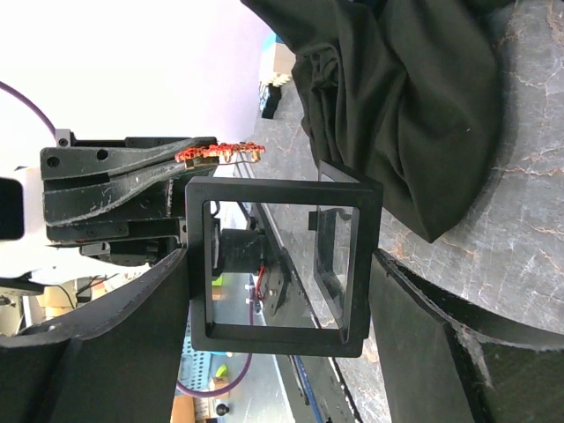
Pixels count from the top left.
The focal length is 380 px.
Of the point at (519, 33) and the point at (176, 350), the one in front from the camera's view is the point at (176, 350).
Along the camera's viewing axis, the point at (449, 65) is 0.20 meters out.
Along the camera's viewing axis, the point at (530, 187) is 0.18 meters out.
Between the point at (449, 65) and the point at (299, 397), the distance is 0.35 meters.
